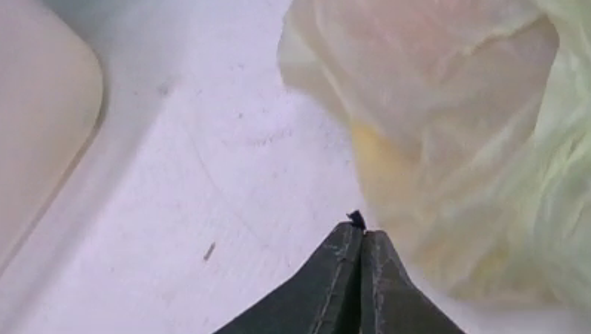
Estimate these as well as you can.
<question>Looking at this photo, is the point at (126,118) or the point at (250,195) farther from where the picture was taken?</question>
<answer>the point at (126,118)</answer>
<question>For this image, is the point at (57,211) less than 10 in away from the camera? (Y/N)</question>
<answer>N</answer>
<question>distance camera the point at (184,116)</question>
<answer>approx. 17.8 in</answer>
